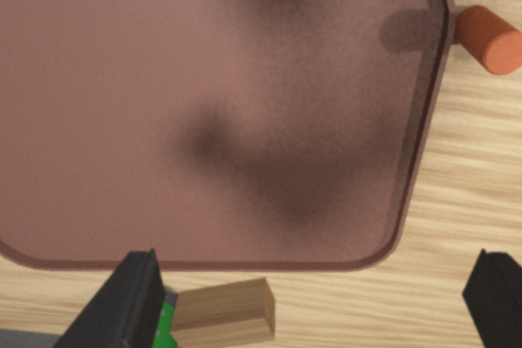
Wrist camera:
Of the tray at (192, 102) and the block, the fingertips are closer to the tray.
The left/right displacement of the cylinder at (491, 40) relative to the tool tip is 9 centimeters to the right.
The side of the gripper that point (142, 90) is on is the left.
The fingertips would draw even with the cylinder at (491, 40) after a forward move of 12 centimeters.
